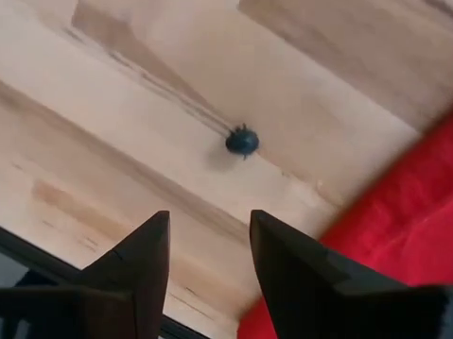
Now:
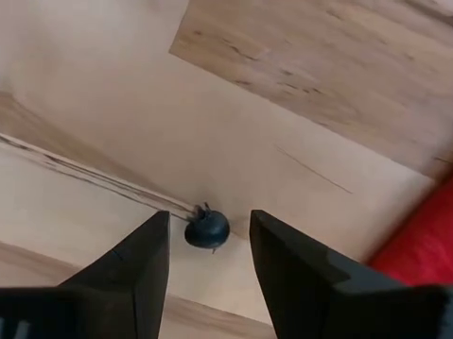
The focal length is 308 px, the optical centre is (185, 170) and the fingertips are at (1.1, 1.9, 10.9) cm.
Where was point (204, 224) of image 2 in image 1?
[241, 134]
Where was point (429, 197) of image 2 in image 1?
[415, 146]
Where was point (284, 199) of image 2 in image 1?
[300, 131]
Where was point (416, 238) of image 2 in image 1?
[400, 175]
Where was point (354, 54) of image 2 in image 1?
[366, 21]
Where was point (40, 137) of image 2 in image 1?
[140, 58]
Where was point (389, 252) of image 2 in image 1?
[378, 186]
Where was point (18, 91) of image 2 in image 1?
[133, 21]
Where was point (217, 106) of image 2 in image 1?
[263, 51]
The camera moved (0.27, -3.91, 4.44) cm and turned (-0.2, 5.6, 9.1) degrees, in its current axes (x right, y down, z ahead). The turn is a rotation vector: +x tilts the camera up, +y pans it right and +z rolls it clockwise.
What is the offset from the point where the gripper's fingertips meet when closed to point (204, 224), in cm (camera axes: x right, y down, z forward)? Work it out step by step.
Same point in image 1: (241, 134)
Lens distortion: small
Corrected for the turn = (241, 134) rotated by (0.2, -5.6, -9.1) degrees = (204, 127)
Shift in y = 127 - 224 = -97 px
Pixels from centre = 127 - 170 = -43 px
Depth = (focal length × move down - pixels from centre × move ahead) / shift = (308 × (-3.91) - (-43) × 4.44) / (-97) = (-1204.28 - (-190.92)) / (-97) = -1013.36 / (-97) = 10.4 cm
Right of the camera = (x - centre x) × depth / focal length = (204 - 185) × 10.4 / 308 = 0.6 cm
Down from the camera = (y - centre y) × depth / focal length = (224 - 170) × 10.4 / 308 = 1.8 cm
From the fingertips = (right, down, depth) - fingertips = (0.6, 1.8, 10.4) - (1.1, 1.9, 10.9) = (-0.5, -0.1, -0.5) cm
Would closing now pinch that exact spot? yes
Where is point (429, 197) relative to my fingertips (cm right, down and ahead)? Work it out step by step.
Same point in image 1: (415, 146)
Lens distortion: small
Corrected for the turn = (415, 146) rotated by (0.2, -5.6, -9.1) degrees = (365, 115)
Shift in y = 115 - 197 = -82 px
Pixels from centre = 115 - 170 = -55 px
Depth = (focal length × move down - pixels from centre × move ahead) / shift = (308 × (-3.91) - (-55) × 4.44) / (-82) = (-1204.28 - (-244.2)) / (-82) = -960.08 / (-82) = 11.7 cm
Right of the camera = (x - centre x) × depth / focal length = (429 - 185) × 11.7 / 308 = 9.3 cm
Down from the camera = (y - centre y) × depth / focal length = (197 - 170) × 11.7 / 308 = 1.0 cm
From the fingertips = (right, down, depth) - fingertips = (9.3, 1.0, 11.7) - (1.1, 1.9, 10.9) = (8.2, -0.9, 0.8) cm
Would closing now pinch that exact spot? no
